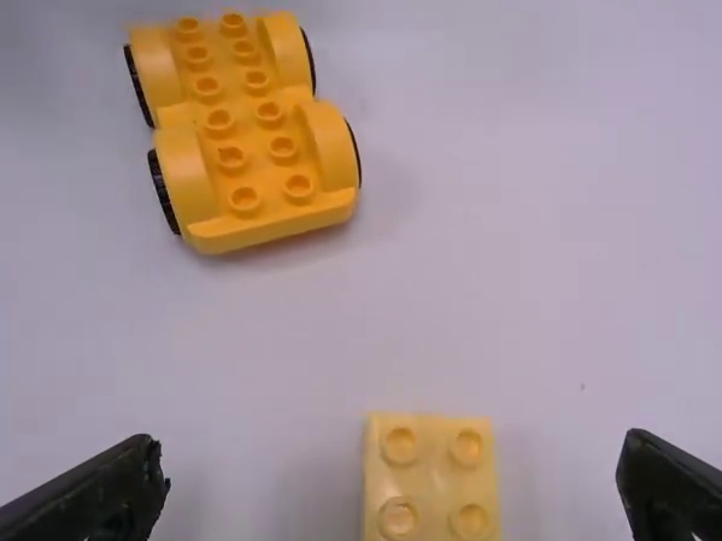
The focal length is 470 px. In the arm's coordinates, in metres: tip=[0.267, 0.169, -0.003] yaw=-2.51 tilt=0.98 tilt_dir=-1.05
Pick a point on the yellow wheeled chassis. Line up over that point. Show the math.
Yellow wheeled chassis: pixel (251, 139)
Spot straight below the gripper: (379, 472)
Offset right in the image ~ -0.042 m
Offset up in the image ~ 0.100 m
Image right, in the arm's axes = (cos(yaw), sin(yaw)) = (cos(-2.51), sin(-2.51)) = (-0.807, -0.590)
Image up, in the arm's axes = (-sin(yaw), cos(yaw)) = (0.590, -0.807)
Move = offset right * image right + offset up * image up = -0.042 * (-0.807, -0.590) + 0.100 * (0.590, -0.807) = (0.093, -0.056) m
Goal = tip + move = (0.267, 0.169) + (0.093, -0.056) = (0.360, 0.113) m
Distance to move = sqrt(0.093**2 + (-0.056)**2) = 0.109 m
Lined up to begin with (within 0.02 m)? 0.109 >= 0.02, so no
